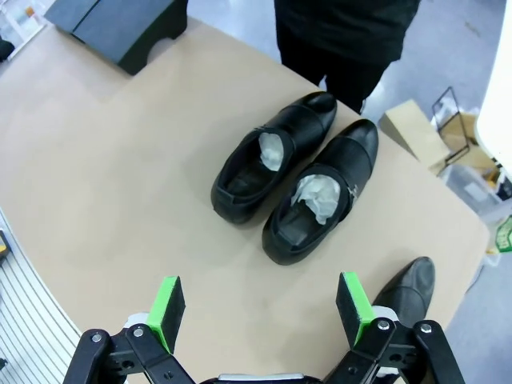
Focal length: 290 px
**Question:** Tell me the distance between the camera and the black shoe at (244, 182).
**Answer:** 0.419 metres

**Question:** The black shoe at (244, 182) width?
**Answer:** 0.073 metres

